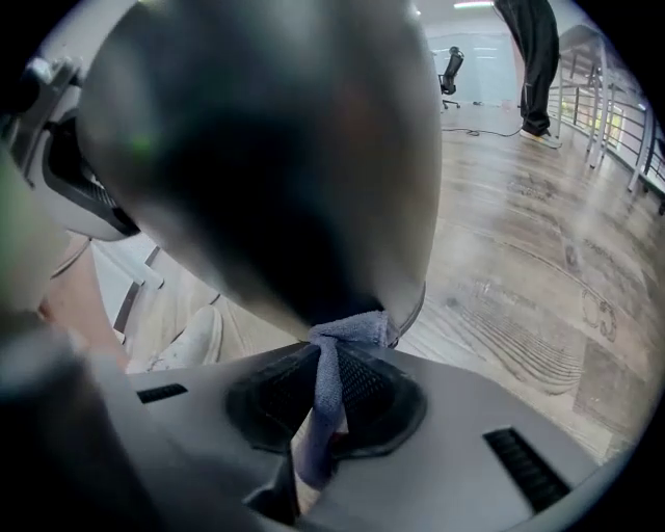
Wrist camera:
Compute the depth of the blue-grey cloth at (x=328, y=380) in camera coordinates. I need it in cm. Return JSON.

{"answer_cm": 9.4}

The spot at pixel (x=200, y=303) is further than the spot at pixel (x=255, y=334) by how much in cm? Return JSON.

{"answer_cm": 11.3}

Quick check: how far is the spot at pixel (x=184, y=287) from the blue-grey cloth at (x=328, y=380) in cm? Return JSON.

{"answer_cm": 64.7}

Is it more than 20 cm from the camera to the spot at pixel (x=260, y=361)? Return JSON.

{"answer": false}

